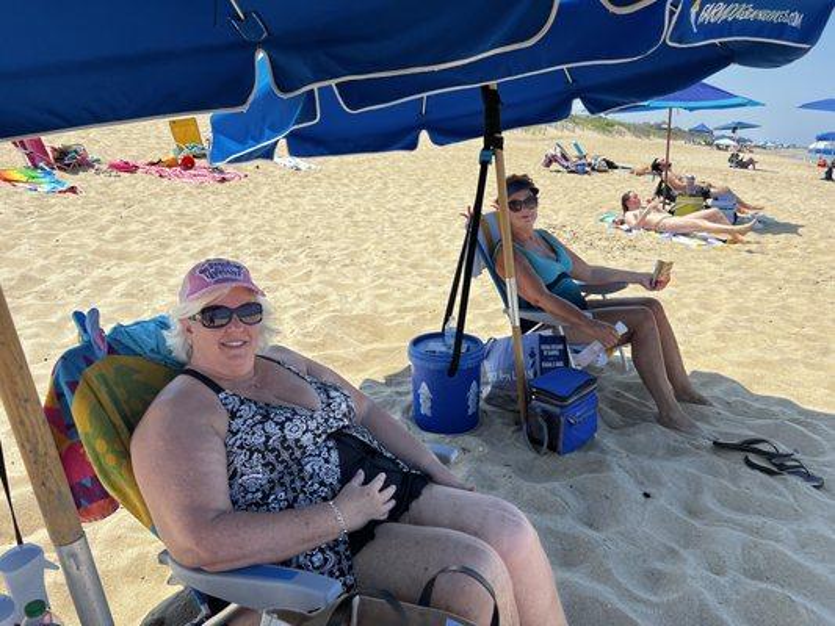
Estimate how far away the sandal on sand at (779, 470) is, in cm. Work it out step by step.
Opposite edges: (743, 457), (824, 480)
Real size ≈ 40.7 cm
Size in the image = √((824 − 743)² + (480 − 457)²) = 84 px
Focal length ≈ 620 px
Depth = focal length × real size ÷ size in the image = 620 × 40.7 ÷ 84 = 300.4 cm
